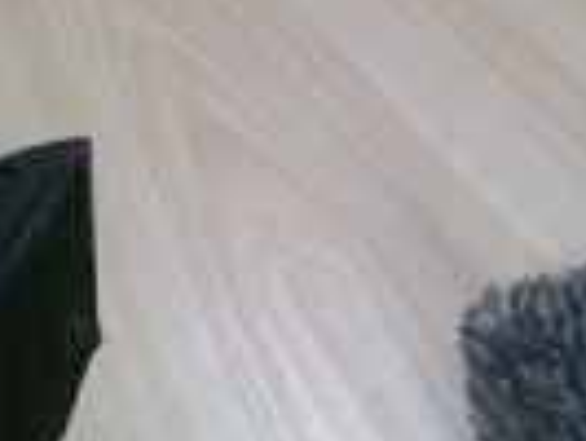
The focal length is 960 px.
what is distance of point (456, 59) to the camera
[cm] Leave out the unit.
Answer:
19.2
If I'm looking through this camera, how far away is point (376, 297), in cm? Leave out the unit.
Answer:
17.6
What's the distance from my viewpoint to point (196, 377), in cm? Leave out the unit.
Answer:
19.0
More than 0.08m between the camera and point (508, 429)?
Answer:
Yes
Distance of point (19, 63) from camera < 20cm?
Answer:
No
